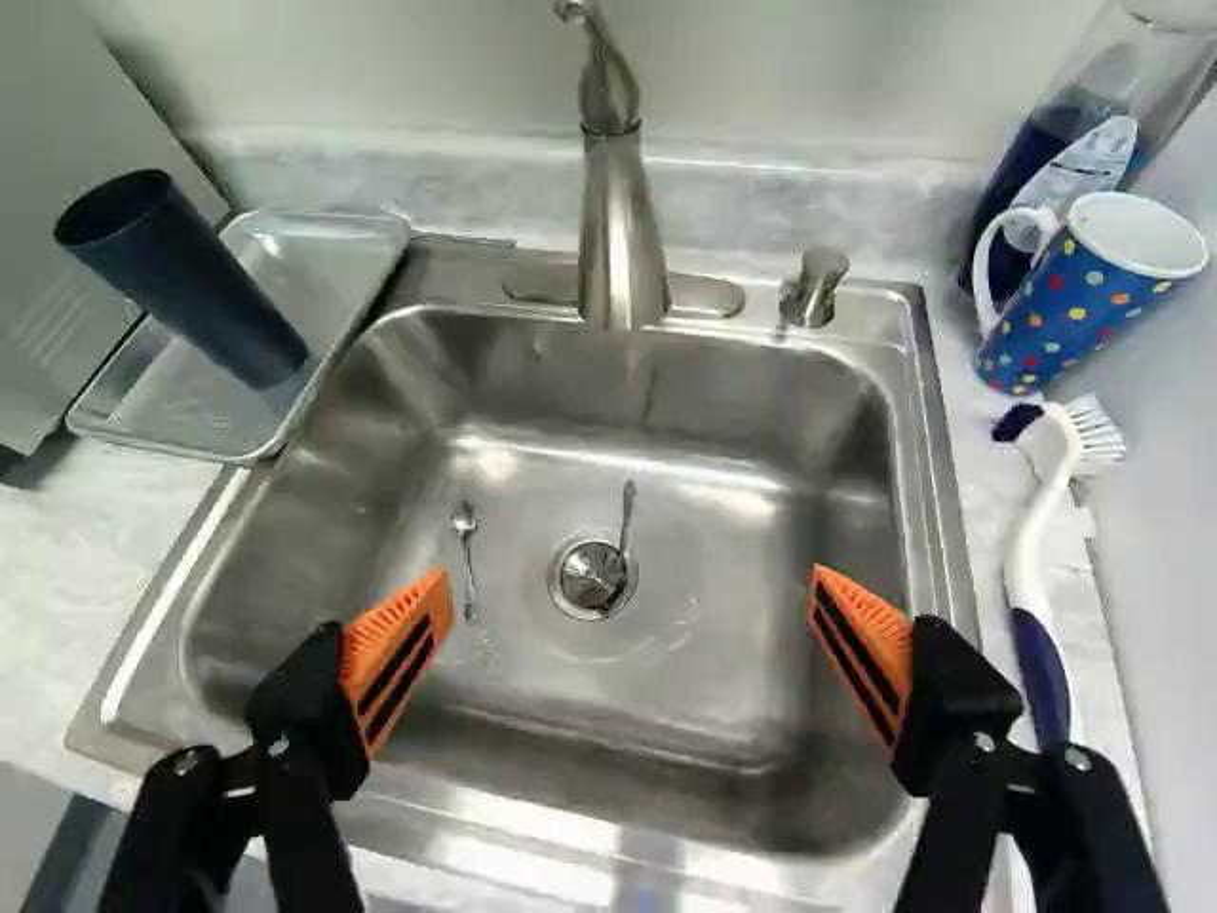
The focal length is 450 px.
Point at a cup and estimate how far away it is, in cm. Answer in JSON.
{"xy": [134, 229], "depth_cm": 29.3}
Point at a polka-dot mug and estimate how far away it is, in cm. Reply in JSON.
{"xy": [1105, 267], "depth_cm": 27.4}
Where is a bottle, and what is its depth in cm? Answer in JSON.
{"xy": [1113, 105], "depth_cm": 28.0}
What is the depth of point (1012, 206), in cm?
33.7
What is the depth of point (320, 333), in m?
0.473
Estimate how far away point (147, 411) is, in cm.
44.1
